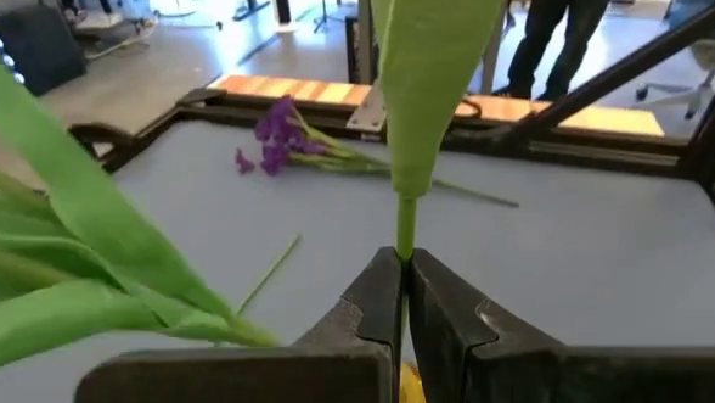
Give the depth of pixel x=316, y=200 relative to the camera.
0.473 m
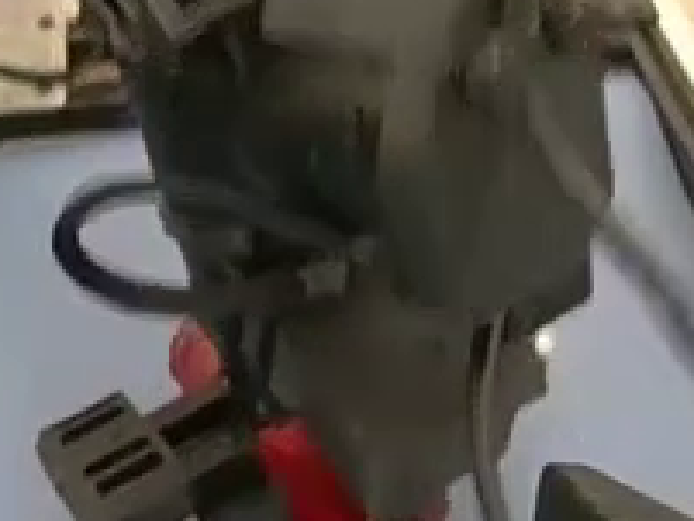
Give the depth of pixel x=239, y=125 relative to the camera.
0.269 m
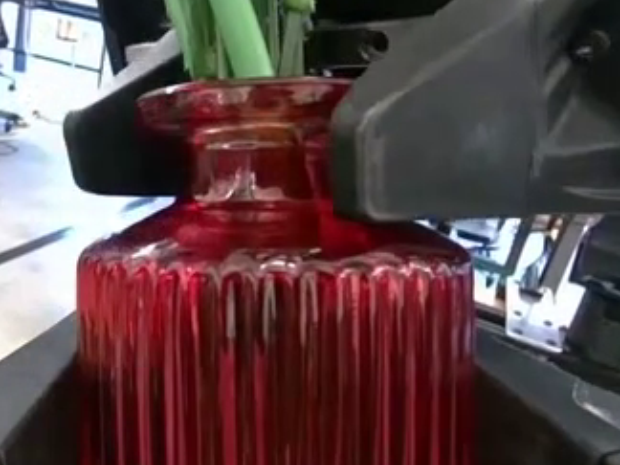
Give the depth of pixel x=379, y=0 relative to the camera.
0.148 m
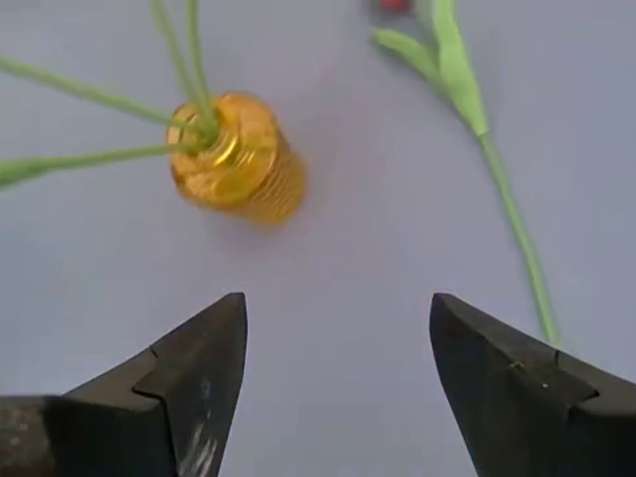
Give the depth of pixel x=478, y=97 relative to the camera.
0.292 m
